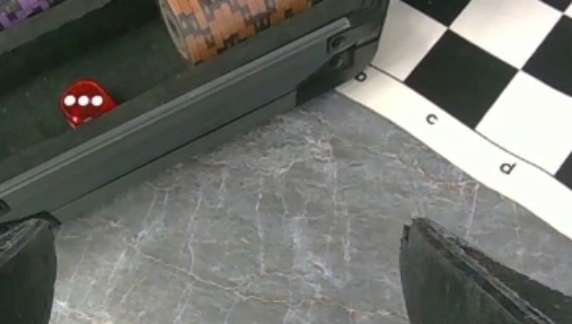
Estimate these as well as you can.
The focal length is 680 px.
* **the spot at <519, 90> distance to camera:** 30.5cm
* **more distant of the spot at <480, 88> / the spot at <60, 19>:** the spot at <480, 88>
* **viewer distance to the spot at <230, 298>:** 27.9cm
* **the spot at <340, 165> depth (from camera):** 29.8cm
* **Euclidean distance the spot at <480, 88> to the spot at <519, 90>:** 1.7cm
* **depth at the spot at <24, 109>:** 27.2cm
